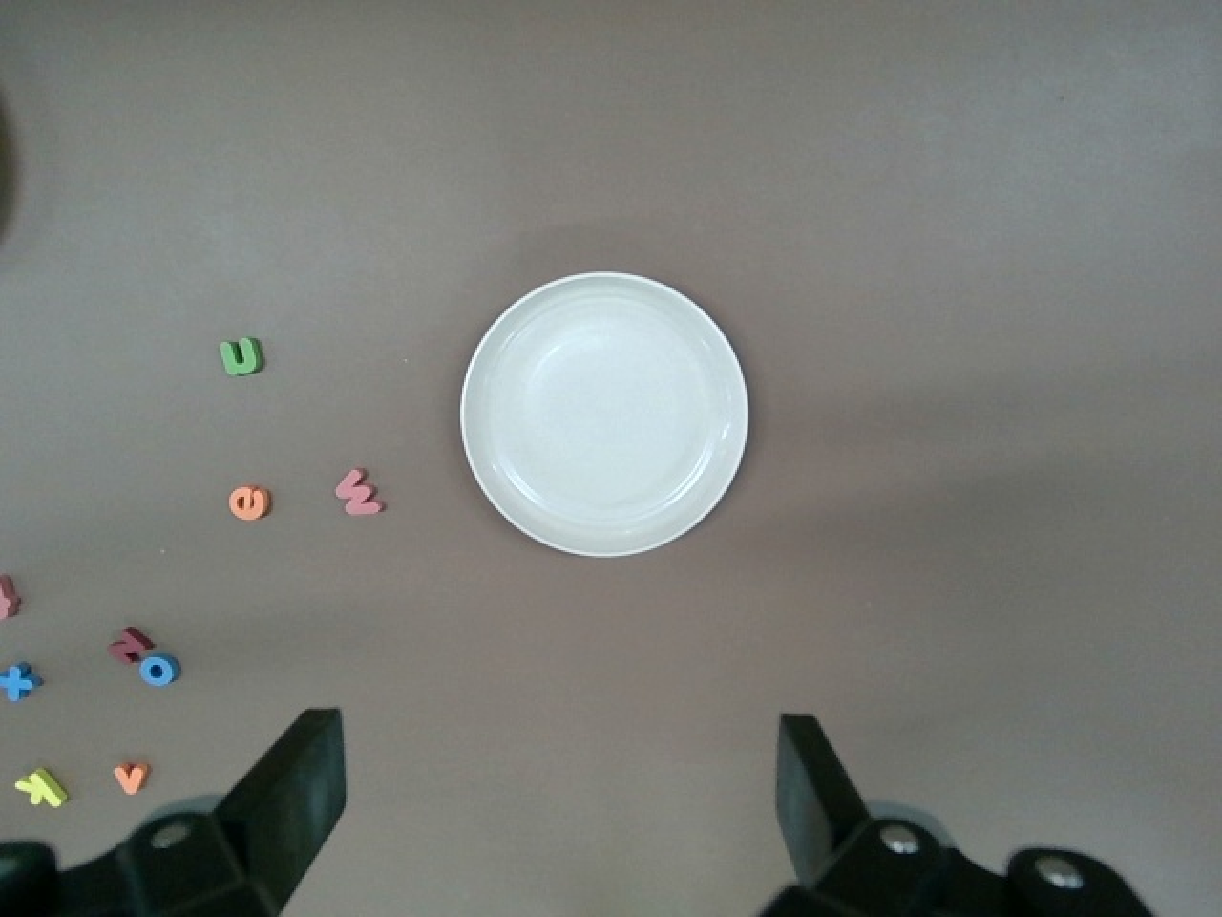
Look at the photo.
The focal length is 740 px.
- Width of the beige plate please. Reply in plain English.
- The physical width of the beige plate comes out to 20.0 cm.
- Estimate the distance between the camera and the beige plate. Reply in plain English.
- The estimated depth of the beige plate from the camera is 53.1 cm.
